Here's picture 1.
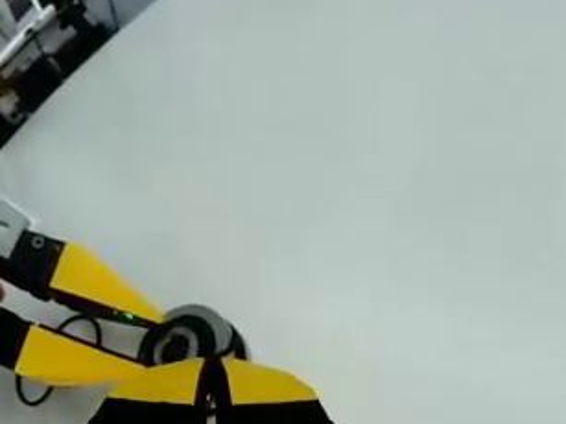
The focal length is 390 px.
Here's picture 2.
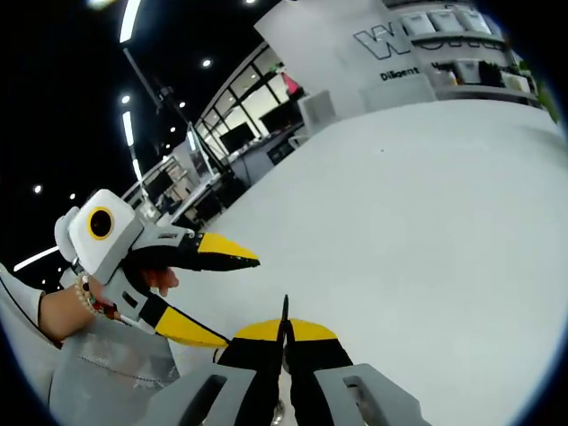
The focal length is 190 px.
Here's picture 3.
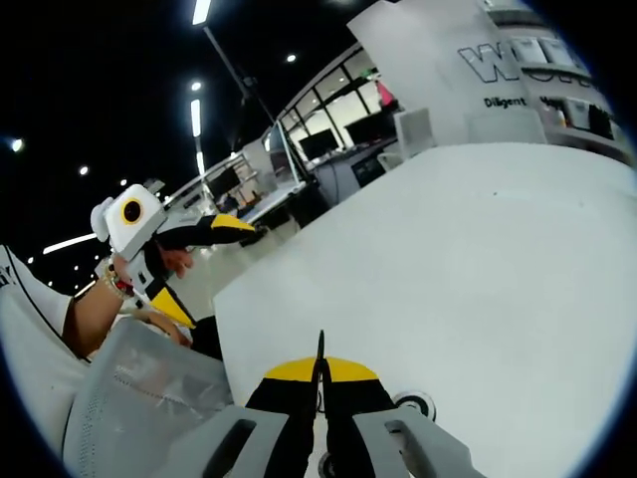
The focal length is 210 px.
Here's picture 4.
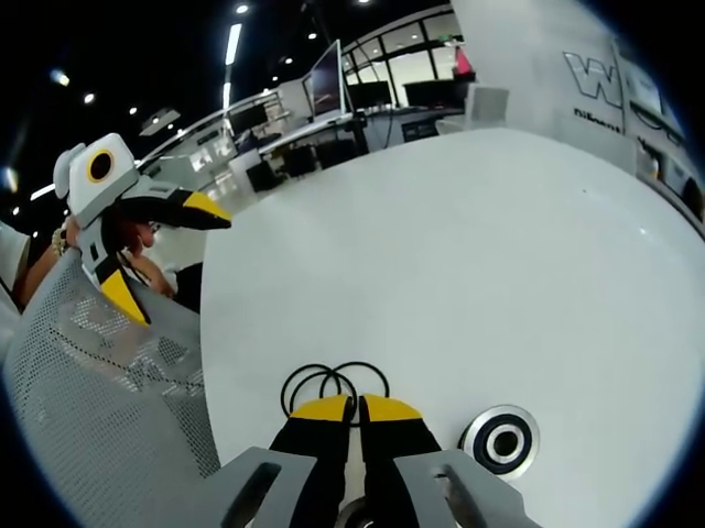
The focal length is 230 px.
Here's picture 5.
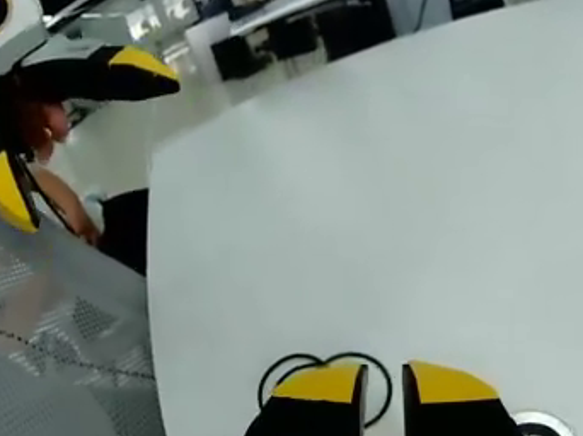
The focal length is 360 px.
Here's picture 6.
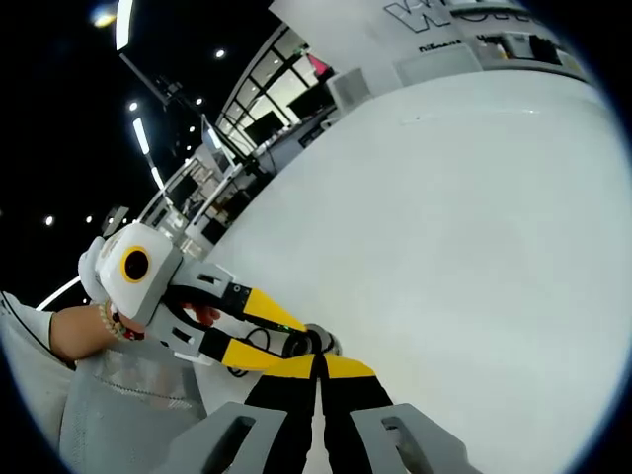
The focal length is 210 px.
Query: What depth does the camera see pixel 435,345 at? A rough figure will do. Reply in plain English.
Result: The camera is separated from pixel 435,345 by 10 cm.
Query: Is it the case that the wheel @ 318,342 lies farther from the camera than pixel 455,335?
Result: yep
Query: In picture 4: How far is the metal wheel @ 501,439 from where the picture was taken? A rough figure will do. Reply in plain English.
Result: The range from the camera to the metal wheel @ 501,439 is 7 cm.
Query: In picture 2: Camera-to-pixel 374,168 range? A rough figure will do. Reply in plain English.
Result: From the lens, pixel 374,168 is about 35 cm away.
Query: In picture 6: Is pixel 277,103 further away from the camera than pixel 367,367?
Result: yep
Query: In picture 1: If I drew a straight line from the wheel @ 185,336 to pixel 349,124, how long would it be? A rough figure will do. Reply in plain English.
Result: The real-world distance between the wheel @ 185,336 and pixel 349,124 is approximately 14 cm.
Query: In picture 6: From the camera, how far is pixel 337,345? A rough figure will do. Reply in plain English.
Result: The distance between the lens and pixel 337,345 is 14 cm.
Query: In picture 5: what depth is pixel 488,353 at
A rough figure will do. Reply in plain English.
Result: In camera coordinates, pixel 488,353 has a depth of 15 cm.
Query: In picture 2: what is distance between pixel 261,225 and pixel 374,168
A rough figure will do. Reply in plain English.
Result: The actual distance between pixel 261,225 and pixel 374,168 is close to 27 cm.
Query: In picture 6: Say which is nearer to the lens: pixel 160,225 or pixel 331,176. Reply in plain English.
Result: When pixel 160,225 and pixel 331,176 are compared by distance to the camera, the closer is pixel 331,176.
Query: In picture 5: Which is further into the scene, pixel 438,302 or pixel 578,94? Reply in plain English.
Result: Of pixel 438,302 and pixel 578,94, the more distant from the viewpoint is pixel 578,94.
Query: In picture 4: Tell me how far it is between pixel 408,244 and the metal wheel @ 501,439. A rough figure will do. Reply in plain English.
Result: The actual distance between pixel 408,244 and the metal wheel @ 501,439 is close to 19 cm.
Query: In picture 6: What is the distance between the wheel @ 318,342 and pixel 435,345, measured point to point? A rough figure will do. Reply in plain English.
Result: Straight-line distance, the wheel @ 318,342 to pixel 435,345: 8 cm.
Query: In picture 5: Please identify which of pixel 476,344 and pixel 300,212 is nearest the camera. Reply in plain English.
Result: Out of pixel 476,344 and pixel 300,212, closest to the camera is pixel 476,344.
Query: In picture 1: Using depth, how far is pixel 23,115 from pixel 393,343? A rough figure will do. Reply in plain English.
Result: The actual distance between pixel 23,115 and pixel 393,343 is close to 425 cm.
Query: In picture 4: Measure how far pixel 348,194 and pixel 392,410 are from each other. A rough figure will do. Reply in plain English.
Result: Measured point to point, pixel 348,194 and pixel 392,410 are 34 cm apart.
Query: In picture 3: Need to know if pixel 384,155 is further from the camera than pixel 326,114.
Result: nope
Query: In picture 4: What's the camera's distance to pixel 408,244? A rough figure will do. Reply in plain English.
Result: The camera depth at pixel 408,244 is 22 cm.
